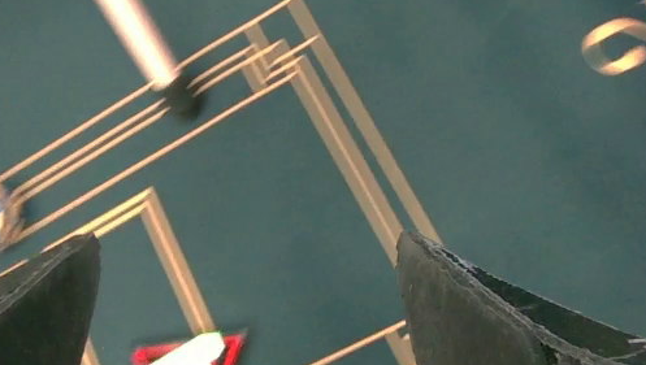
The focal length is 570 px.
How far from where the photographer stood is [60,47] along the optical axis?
0.332 meters

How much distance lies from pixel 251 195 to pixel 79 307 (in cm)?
17.5

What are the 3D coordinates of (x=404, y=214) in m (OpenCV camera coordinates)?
(0.039, 0.016, 0.285)

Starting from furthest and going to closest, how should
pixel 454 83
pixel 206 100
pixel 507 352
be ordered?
pixel 206 100 > pixel 454 83 > pixel 507 352

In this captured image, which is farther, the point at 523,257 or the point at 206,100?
the point at 206,100

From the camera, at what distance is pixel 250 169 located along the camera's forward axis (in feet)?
0.988

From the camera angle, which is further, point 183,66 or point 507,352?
point 183,66

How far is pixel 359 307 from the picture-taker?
28.2 cm

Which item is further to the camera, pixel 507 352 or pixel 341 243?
pixel 341 243

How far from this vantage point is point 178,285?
298 mm

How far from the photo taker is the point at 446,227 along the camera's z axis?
28.2 cm

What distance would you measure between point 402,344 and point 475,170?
9.0cm

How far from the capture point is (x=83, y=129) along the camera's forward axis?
1.053ft

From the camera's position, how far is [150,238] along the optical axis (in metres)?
0.304

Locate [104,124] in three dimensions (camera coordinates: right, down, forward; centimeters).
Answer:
(-12.9, -3.5, 31.9)

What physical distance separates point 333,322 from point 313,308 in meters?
0.012

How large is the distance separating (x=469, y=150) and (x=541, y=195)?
3.8cm

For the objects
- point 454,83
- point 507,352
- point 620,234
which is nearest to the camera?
point 507,352

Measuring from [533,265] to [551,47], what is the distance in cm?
10.5

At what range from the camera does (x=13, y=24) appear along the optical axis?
0.340 meters

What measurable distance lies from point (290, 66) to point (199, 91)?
53mm

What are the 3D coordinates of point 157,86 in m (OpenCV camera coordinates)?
(-0.086, -0.050, 0.286)

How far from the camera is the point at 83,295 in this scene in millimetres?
130
